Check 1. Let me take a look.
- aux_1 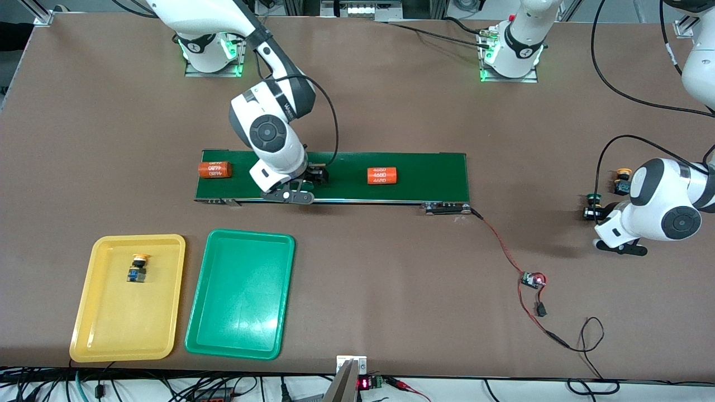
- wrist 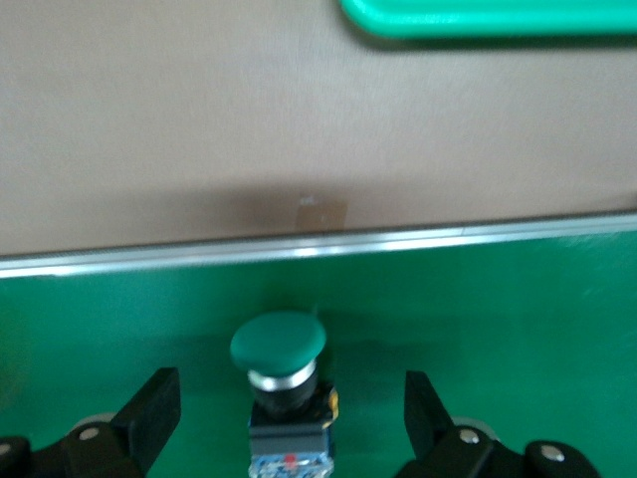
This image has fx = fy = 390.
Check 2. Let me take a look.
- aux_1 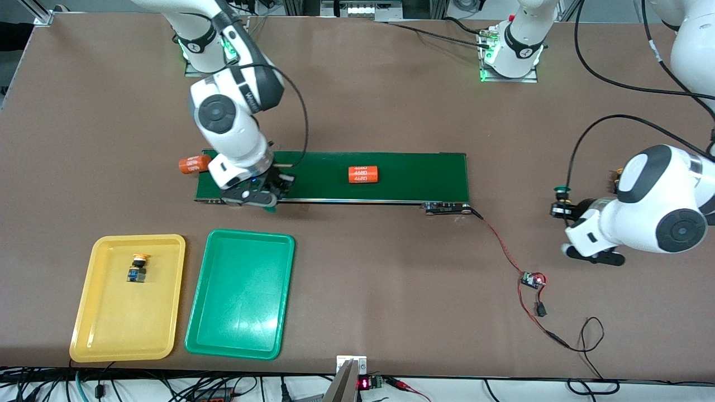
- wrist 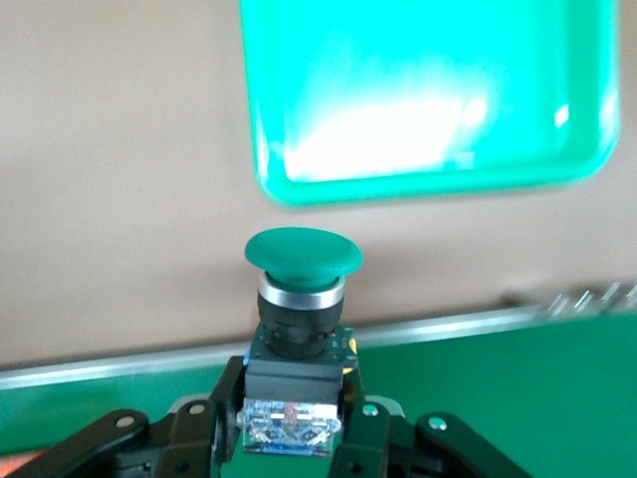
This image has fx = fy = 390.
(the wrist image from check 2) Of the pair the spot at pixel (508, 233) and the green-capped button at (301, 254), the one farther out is the spot at pixel (508, 233).
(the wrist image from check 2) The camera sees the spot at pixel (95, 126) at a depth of 0.319 metres.
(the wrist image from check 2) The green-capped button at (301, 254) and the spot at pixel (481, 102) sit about 0.231 metres from each other.
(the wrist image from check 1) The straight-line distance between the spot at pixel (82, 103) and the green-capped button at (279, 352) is 0.182 metres.
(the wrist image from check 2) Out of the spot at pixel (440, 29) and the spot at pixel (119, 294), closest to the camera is the spot at pixel (440, 29).
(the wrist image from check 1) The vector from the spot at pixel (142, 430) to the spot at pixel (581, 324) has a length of 0.184 metres.
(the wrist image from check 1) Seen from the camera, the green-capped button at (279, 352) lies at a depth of 0.163 metres.
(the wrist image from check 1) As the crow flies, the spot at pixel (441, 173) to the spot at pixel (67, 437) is 0.207 metres.
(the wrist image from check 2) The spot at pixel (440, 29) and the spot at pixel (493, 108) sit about 0.071 metres from each other.
